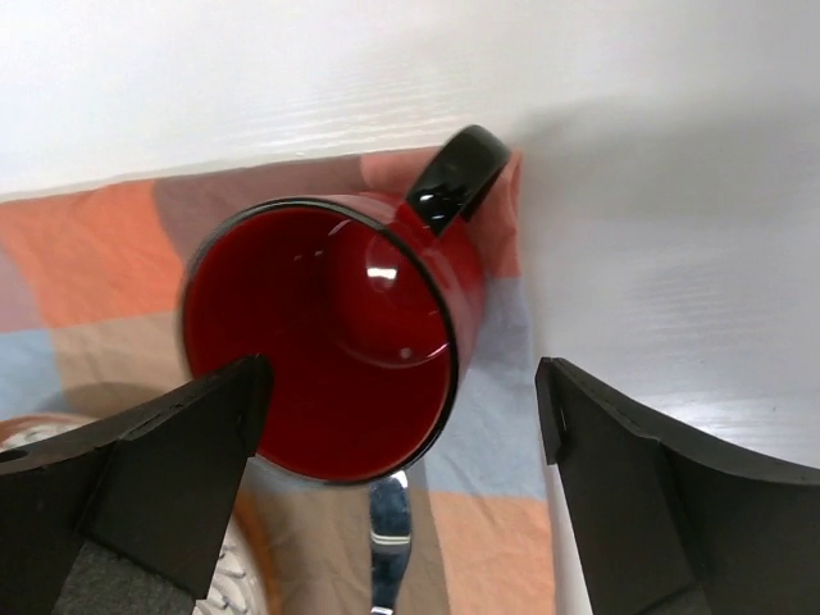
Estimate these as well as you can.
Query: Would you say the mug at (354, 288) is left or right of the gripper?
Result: left
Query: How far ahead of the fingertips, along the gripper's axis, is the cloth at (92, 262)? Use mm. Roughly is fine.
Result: 100 mm
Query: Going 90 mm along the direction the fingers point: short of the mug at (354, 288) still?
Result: no
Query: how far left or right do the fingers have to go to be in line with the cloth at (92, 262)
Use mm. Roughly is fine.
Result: 165 mm to the left
